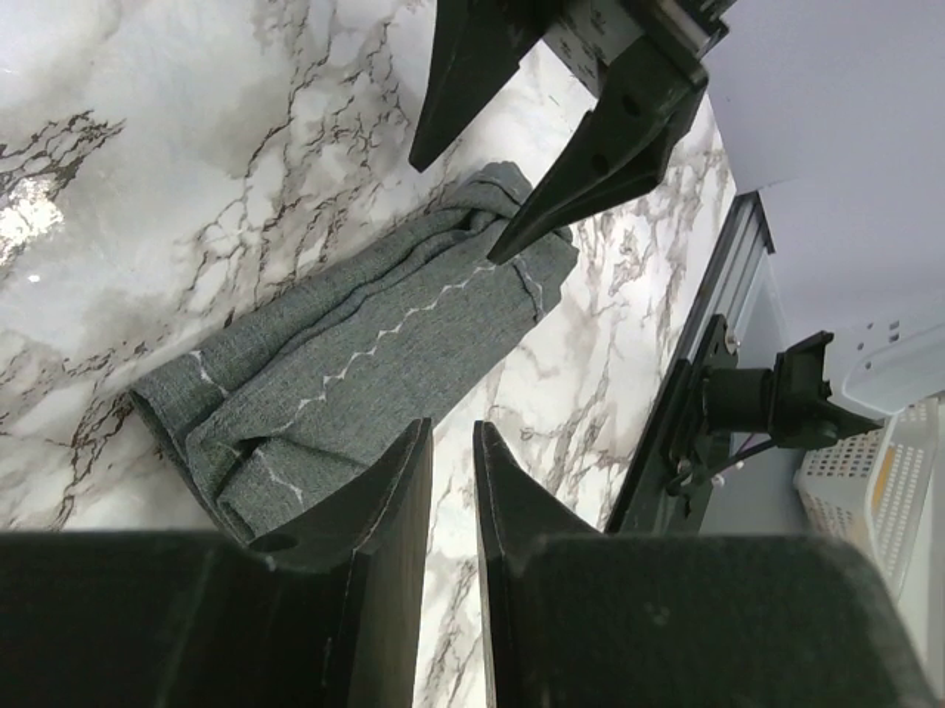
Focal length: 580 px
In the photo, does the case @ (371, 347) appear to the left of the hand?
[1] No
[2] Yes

[2]

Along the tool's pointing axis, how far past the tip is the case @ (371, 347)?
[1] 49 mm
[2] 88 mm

[2]

